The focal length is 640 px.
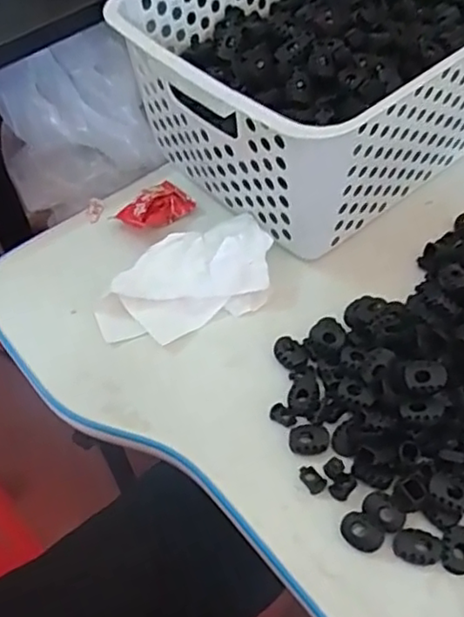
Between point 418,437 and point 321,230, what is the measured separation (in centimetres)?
15.1

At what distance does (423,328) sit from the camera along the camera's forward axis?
0.368 m

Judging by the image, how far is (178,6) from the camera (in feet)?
1.569

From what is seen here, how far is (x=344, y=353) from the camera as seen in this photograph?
0.369 metres

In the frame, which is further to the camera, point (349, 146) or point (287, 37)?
point (287, 37)

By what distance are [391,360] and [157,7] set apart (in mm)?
297

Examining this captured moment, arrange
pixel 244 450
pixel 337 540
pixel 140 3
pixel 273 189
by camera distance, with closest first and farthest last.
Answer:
pixel 337 540
pixel 244 450
pixel 273 189
pixel 140 3

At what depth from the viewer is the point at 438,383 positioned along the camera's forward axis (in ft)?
1.110

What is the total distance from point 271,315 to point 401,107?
13.9 centimetres

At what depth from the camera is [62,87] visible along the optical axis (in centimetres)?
51.9

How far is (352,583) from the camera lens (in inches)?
11.98

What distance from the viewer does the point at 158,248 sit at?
0.435 meters

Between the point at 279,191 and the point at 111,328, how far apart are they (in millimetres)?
135

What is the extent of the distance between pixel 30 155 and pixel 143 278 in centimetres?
19.9

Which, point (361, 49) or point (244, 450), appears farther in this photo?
point (361, 49)

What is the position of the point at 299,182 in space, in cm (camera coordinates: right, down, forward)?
(3.9, -7.1, 38.4)

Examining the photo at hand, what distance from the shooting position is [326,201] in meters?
0.395

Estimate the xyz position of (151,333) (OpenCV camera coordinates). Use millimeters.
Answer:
(-52, 17, 411)

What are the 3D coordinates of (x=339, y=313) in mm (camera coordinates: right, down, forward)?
(67, 4, 405)

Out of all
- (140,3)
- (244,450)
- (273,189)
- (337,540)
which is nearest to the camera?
(337,540)

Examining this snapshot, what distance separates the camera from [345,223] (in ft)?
1.391

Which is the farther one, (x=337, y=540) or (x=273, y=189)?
(x=273, y=189)

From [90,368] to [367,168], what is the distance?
0.206 m
